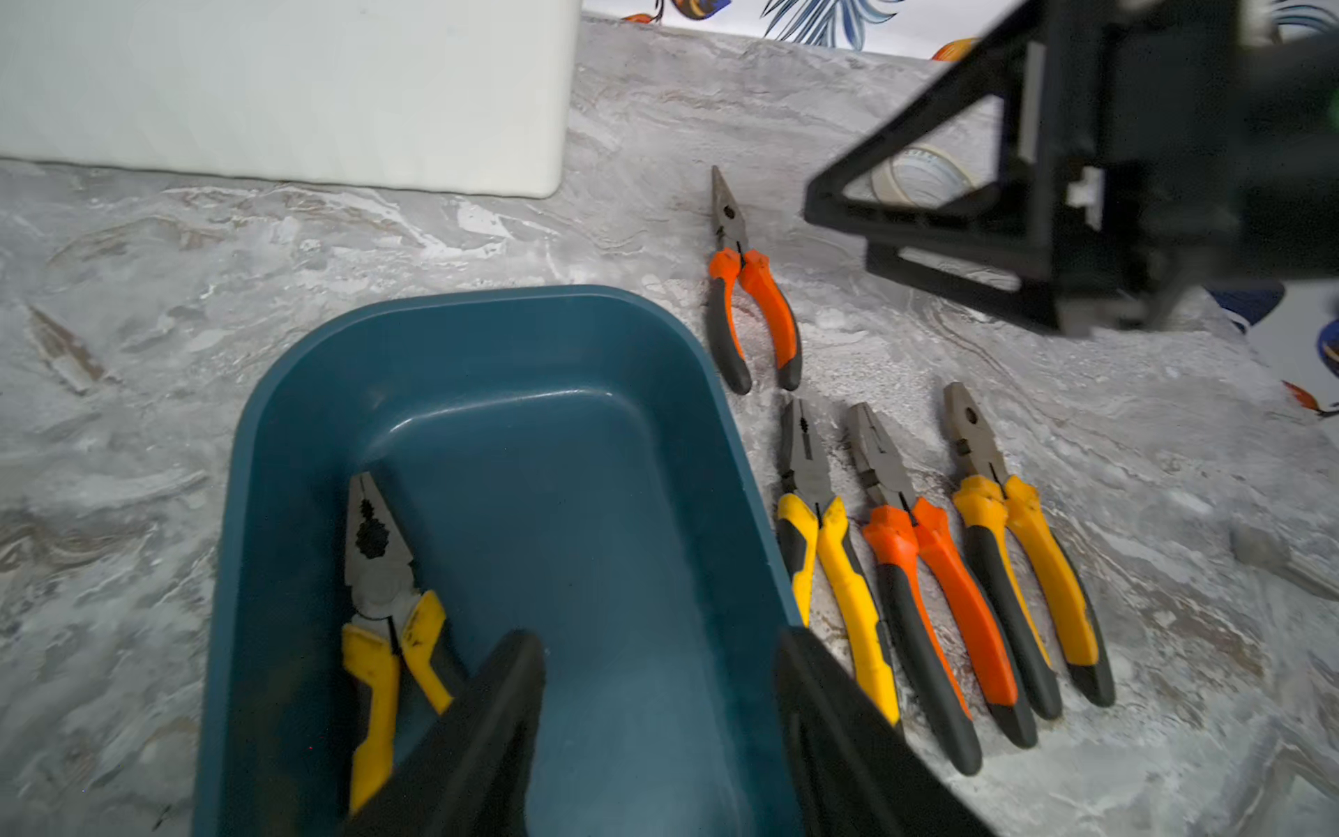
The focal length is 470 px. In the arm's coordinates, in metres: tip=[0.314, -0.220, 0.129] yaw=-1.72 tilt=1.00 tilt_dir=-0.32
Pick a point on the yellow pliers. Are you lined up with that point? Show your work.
Yellow pliers: at (811, 510)
Spot straight below the gripper: (589, 666)
Error right in the image ≈ 0.104 m
Error up in the image ≈ 0.063 m
Image right, in the arm's axes = (cos(yaw), sin(yaw)) = (cos(-1.72), sin(-1.72)) = (-0.149, -0.989)
Image up, in the arm's axes = (-sin(yaw), cos(yaw)) = (0.989, -0.149)
Move = error right × image right + error up × image up = 0.104 × (-0.149, -0.989) + 0.063 × (0.989, -0.149) = (0.047, -0.112) m
New position = tip + move = (0.314, -0.220) + (0.047, -0.112) = (0.361, -0.332) m
Distance to move = √(0.047² + (-0.112)²) = 0.121 m
Lined up (within 0.02 m)? 0.121 ≥ 0.02, so no
